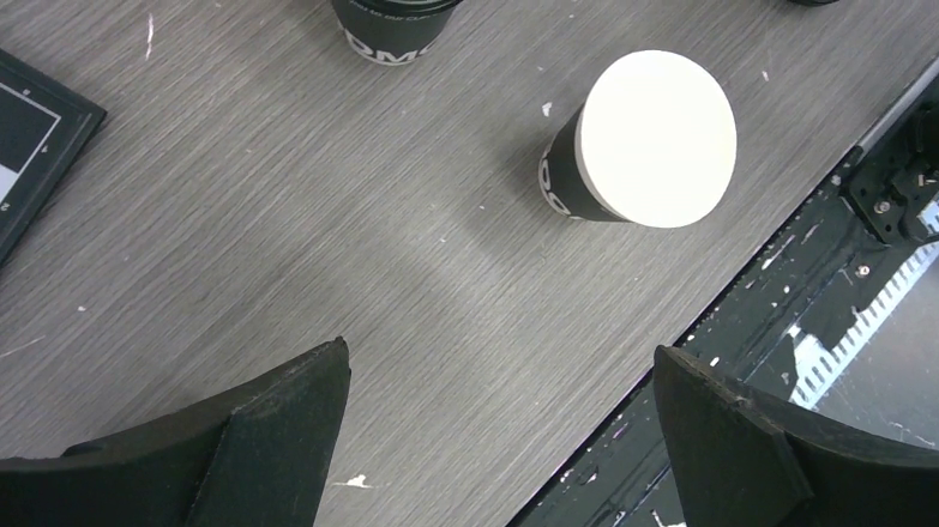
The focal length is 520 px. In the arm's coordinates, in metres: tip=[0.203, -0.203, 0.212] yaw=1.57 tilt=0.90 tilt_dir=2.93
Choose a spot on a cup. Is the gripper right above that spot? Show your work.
Cup: pixel (637, 162)
Where the gripper would land: (426, 317)
Offset right in the picture ≈ 0.092 m
Offset up in the picture ≈ 0.082 m
Picture right, in the arm's axes = (cos(yaw), sin(yaw)) = (cos(1.57), sin(1.57)) = (0.001, 1.000)
Picture up, in the arm's axes = (-sin(yaw), cos(yaw)) = (-1.000, 0.001)
Move = offset right × picture right + offset up × picture up = 0.092 × (0.001, 1.000) + 0.082 × (-1.000, 0.001) = (-0.082, 0.092) m
Target = tip + move = (0.203, -0.203) + (-0.082, 0.092) = (0.121, -0.111) m
Length of the move = √((-0.082)² + 0.092²) = 0.123 m
Lined up (within 0.02 m)? 0.123 ≥ 0.02, so no
